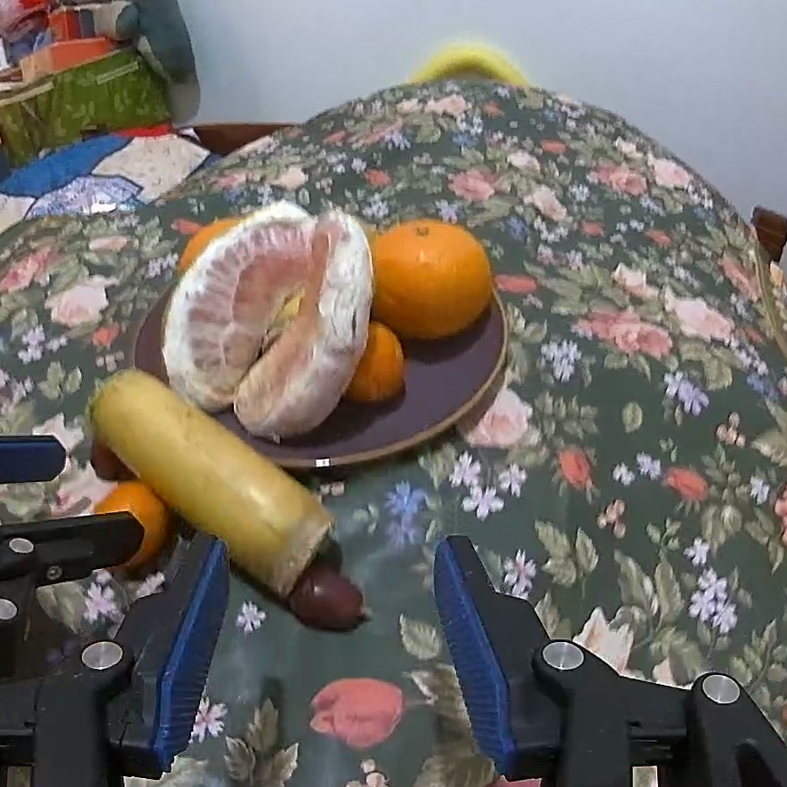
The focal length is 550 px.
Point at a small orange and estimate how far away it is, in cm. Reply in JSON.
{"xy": [380, 368], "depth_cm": 23.8}
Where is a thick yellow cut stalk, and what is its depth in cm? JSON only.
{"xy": [271, 525], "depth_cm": 17.4}
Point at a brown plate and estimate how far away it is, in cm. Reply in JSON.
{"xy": [449, 376], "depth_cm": 25.7}
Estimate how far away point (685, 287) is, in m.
0.335
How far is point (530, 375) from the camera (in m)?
0.262
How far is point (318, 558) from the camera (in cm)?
20.0
